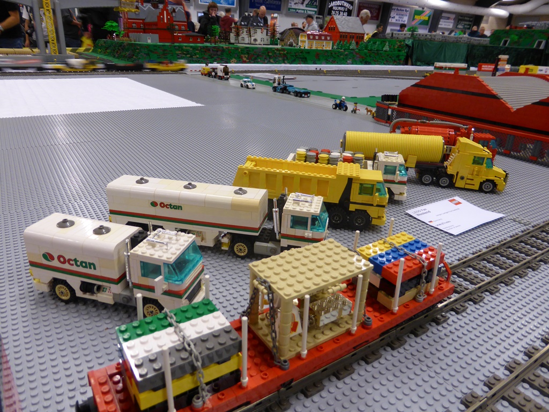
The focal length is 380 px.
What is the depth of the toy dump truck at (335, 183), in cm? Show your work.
Endpoints: (232, 183), (389, 197)
Real span: about 23.3 cm
Span in pixels = sqrt((389 - 232)^2 + (197 - 183)^2) = 158 px
Depth = focal length * real span / span in pixels = 380 * 23.3 / 158 = 56.0 cm
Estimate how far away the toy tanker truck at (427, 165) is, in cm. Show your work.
Endpoints: (341, 150), (504, 170)
Real span: about 31.3 cm
Span in pixels = sqrt((504 - 341)^2 + (170 - 150)^2) = 164 px
Depth = focal length * real span / span in pixels = 380 * 31.3 / 164 = 72.5 cm
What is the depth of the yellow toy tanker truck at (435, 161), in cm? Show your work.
Endpoints: (341, 150), (506, 171)
Real span: about 31.8 cm
Span in pixels = sqrt((506 - 341)^2 + (171 - 150)^2) = 166 px
Depth = focal length * real span / span in pixels = 380 * 31.8 / 166 = 72.8 cm
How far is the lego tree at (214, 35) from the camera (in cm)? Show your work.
Endpoints: (215, 25), (214, 43)
Real span: about 17.4 cm
Span in pixels = sqrt((215 - 214)^2 + (43 - 25)^2) = 18 px
Depth = focal length * real span / span in pixels = 380 * 17.4 / 18 = 367.3 cm
